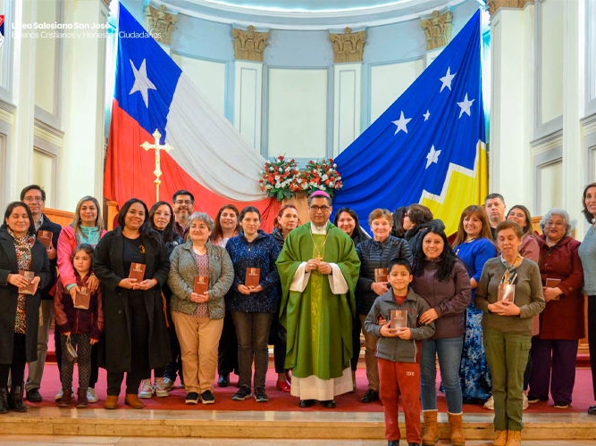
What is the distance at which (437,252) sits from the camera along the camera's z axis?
13.5ft

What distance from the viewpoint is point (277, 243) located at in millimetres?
5418

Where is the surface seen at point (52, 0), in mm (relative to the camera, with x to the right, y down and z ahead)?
(-3160, -2868, 8275)

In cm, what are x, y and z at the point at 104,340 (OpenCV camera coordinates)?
(-142, 86, 470)

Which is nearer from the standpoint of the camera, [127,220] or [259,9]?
[127,220]

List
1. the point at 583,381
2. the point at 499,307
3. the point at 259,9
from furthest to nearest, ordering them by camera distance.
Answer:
the point at 259,9, the point at 583,381, the point at 499,307

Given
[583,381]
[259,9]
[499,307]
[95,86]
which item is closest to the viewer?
[499,307]

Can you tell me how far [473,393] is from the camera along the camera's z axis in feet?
15.9

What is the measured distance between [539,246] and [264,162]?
6195 millimetres

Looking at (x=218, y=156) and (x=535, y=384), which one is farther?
(x=218, y=156)

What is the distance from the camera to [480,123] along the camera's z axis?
30.7 ft

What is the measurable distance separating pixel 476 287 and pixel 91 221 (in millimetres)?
2965

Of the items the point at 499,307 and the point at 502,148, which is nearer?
the point at 499,307

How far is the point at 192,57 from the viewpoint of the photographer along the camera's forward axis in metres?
12.0

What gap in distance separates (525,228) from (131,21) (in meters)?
6.88

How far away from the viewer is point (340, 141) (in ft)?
40.8

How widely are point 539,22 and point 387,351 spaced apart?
6611 mm

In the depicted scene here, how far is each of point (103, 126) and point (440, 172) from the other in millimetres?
4917

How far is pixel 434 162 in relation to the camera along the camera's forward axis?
9528 mm

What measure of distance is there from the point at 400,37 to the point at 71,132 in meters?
6.50

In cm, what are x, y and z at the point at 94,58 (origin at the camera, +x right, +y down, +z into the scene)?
(-281, -227, 886)

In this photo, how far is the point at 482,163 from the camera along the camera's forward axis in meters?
9.29

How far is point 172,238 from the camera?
17.2 ft
